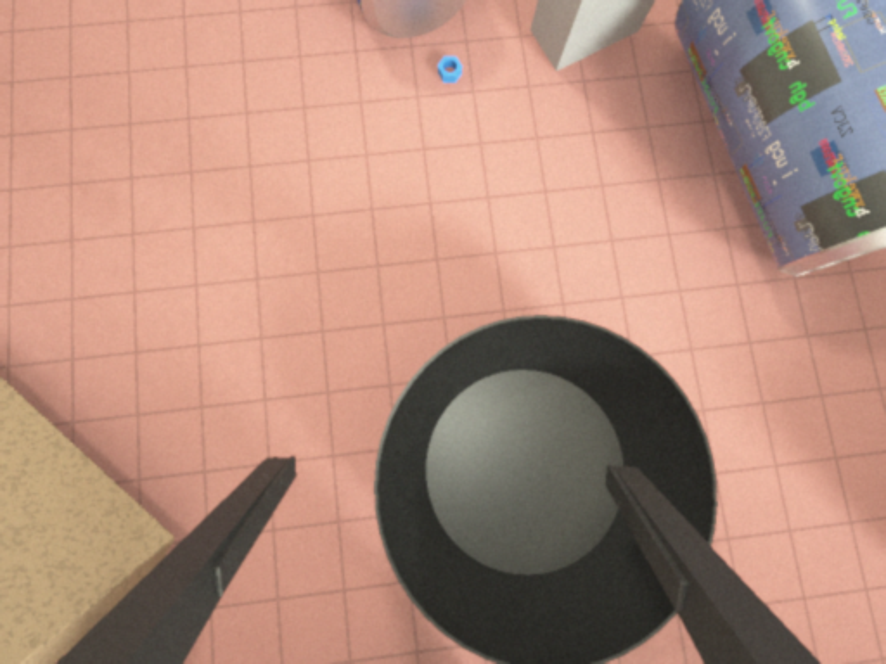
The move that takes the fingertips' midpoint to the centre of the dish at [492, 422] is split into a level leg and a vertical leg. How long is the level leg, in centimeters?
3.3
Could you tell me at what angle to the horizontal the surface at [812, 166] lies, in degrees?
61
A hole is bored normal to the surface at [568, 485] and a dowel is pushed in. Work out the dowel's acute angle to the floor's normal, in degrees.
0
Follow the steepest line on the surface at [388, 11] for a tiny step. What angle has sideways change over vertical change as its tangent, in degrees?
0
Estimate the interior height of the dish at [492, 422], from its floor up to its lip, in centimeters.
3.6
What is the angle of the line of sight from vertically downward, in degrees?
9
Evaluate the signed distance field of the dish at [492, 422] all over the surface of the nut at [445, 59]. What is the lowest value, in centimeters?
12.1
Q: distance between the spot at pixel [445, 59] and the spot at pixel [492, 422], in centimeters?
16.0
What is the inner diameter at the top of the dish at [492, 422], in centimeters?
10.8
